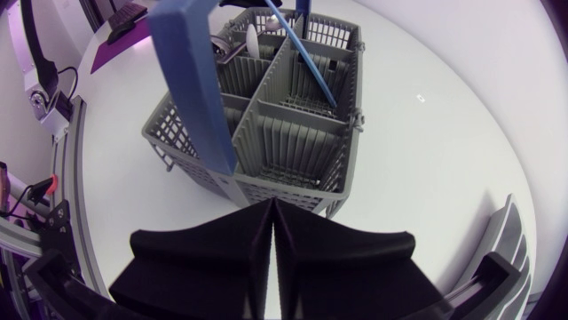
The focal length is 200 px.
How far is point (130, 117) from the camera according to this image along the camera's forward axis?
28.8cm

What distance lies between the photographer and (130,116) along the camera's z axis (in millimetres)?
289

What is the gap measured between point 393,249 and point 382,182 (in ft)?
0.735

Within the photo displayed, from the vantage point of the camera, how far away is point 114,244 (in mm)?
188

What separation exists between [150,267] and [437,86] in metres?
0.516

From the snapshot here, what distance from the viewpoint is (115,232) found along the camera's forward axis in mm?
196

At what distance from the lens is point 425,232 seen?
195 millimetres

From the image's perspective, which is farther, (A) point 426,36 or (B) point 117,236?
(A) point 426,36

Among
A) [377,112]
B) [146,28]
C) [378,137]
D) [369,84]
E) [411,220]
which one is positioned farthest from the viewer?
[146,28]

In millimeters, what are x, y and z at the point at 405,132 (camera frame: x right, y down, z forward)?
(201, -26, 267)

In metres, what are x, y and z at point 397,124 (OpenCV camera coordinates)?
(0.190, -0.040, 0.274)

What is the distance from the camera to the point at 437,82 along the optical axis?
33.3 centimetres

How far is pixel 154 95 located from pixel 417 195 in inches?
17.70

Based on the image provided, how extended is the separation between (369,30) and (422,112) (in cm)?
27.6

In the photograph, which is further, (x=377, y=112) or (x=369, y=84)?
(x=369, y=84)

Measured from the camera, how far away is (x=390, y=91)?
1.012 ft

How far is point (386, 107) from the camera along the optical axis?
0.290 m
